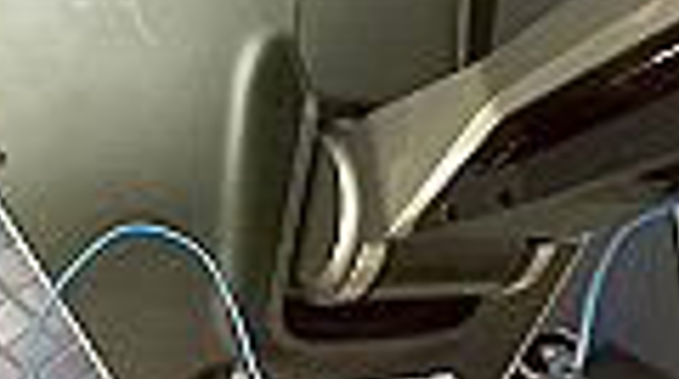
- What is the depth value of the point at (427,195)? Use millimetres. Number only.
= 277
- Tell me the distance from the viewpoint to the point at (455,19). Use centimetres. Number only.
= 46.8
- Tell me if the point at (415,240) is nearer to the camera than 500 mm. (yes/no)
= yes
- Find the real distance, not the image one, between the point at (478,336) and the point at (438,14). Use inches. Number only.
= 11.9
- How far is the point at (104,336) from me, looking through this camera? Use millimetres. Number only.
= 313
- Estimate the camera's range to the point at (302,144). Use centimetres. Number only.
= 33.0
